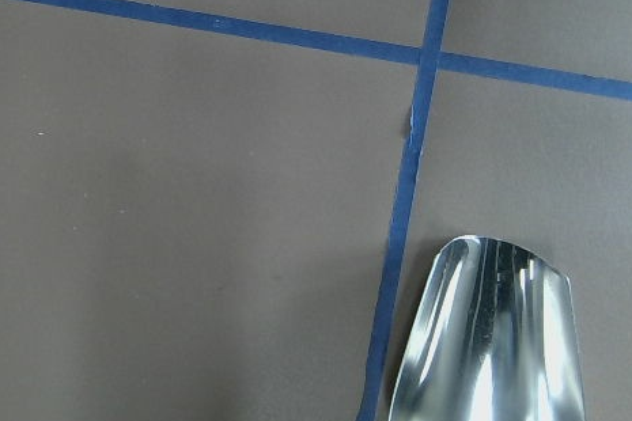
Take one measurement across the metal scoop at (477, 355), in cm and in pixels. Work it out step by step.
True span ≈ 9.3 cm
Endpoints: (405, 355), (578, 355)
Apparent span = 578 − 405 = 173 px
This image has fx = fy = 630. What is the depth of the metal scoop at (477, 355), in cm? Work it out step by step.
Depth = focal length × true span / apparent span = 630 × 9.3 / 173 = 33.9 cm
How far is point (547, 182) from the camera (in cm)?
34.8
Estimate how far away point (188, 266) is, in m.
0.36
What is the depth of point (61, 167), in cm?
36.8
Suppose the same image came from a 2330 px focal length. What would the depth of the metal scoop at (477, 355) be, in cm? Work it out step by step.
Depth = focal length × true span / apparent span = 2330 × 9.3 / 173 = 125.3 cm
